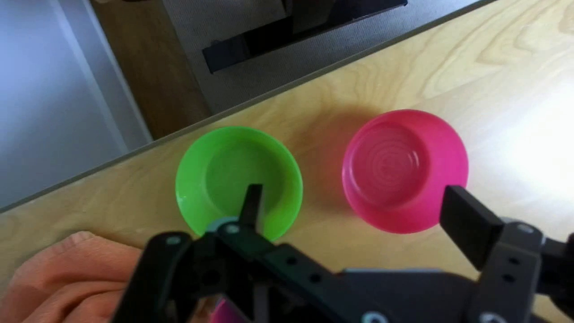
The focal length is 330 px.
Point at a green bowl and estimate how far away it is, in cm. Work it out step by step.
Location: (238, 175)
Edges: (175, 178), (302, 187)
Apparent span = √((302 − 175)² + (187 − 178)²) = 127 px
Actual span ≈ 12.6 cm
Distance from the camera = focal length × actual span ÷ apparent span = 330 × 12.6 ÷ 127 = 32.7 cm
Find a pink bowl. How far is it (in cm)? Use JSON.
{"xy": [390, 166], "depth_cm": 34.5}
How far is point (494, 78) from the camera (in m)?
0.341
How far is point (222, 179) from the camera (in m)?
0.352
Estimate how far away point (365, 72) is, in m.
0.341
